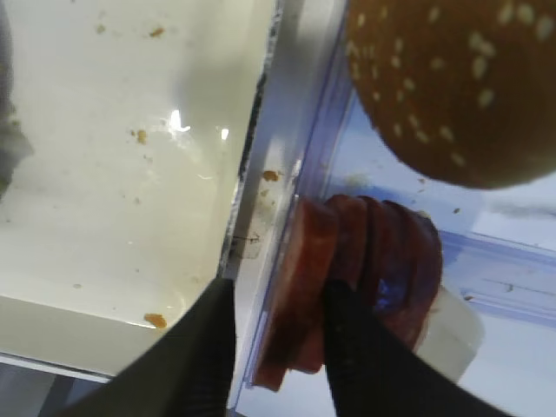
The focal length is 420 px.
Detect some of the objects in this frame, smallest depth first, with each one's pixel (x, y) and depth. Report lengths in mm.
sesame seed bun: [462, 93]; 70 mm
white tray: [134, 115]; 164 mm
clear plastic container: [499, 246]; 185 mm
white tray: [499, 254]; 186 mm

